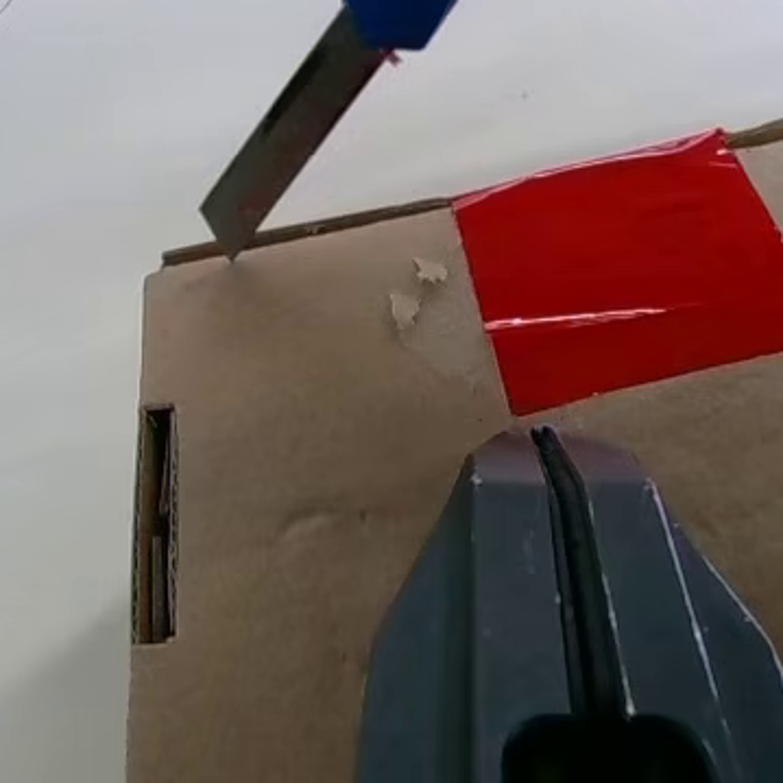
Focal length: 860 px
What's the red tape @ (640,269)'s width? Tell me briefly. -> roughly 4.5cm
